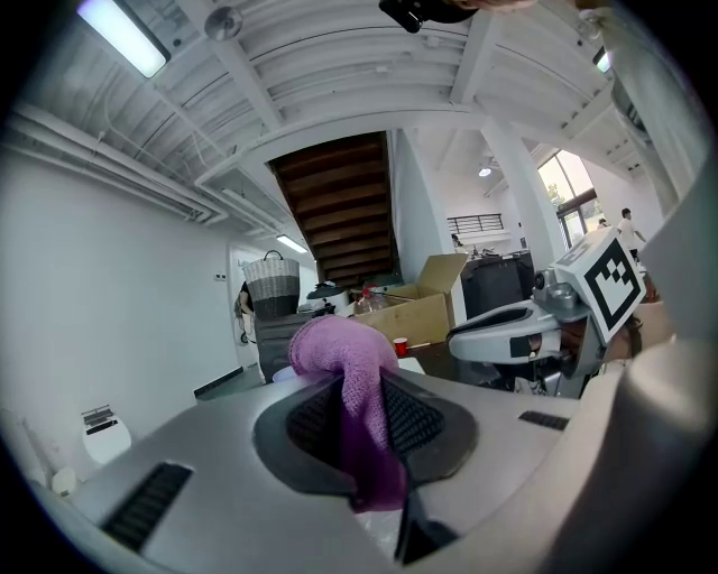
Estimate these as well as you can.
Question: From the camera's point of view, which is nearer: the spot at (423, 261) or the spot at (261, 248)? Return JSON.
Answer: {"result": "spot at (423, 261)"}

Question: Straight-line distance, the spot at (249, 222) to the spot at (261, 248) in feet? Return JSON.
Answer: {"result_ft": 2.9}

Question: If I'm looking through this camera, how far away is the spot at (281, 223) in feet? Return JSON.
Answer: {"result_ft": 9.1}

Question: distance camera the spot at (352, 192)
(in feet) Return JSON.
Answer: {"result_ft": 6.3}

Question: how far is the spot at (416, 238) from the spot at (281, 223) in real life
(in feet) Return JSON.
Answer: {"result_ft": 7.7}

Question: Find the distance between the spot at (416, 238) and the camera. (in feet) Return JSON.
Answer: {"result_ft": 5.7}

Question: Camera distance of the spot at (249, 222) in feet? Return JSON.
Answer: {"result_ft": 7.9}

